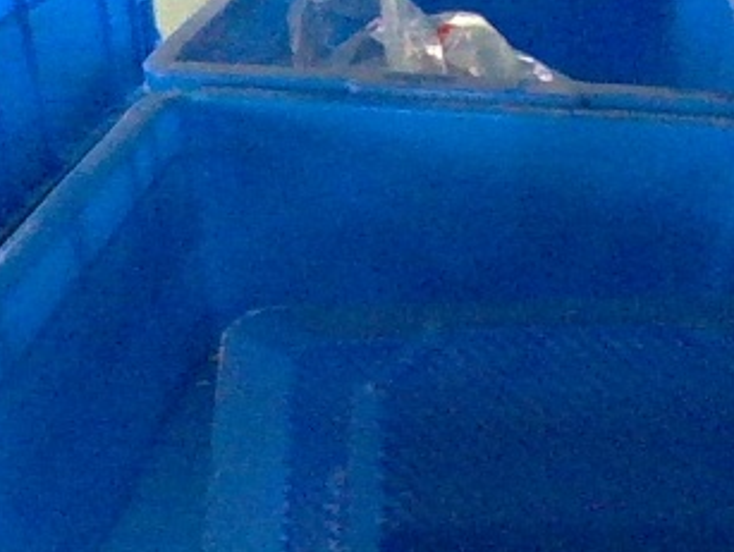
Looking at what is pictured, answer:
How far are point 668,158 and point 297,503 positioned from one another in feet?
1.47

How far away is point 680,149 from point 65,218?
0.29 m

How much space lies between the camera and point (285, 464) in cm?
6.5

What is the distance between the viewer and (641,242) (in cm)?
49.9

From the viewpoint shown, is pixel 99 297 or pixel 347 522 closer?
pixel 347 522

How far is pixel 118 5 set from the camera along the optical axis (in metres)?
0.90

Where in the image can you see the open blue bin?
(472, 204)

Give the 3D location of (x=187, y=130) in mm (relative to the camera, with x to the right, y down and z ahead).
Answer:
(-92, -75, 509)

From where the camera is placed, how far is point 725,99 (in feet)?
1.58

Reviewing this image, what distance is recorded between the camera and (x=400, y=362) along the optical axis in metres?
0.07

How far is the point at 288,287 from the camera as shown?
54.7 cm

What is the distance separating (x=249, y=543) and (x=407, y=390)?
1.5 cm

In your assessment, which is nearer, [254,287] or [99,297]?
[99,297]

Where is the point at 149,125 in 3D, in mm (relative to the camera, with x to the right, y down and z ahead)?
(-104, -72, 476)

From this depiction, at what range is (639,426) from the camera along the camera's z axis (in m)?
0.07

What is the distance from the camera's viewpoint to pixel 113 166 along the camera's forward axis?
17.16 inches

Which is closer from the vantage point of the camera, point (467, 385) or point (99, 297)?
point (467, 385)

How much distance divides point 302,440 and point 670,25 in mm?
863
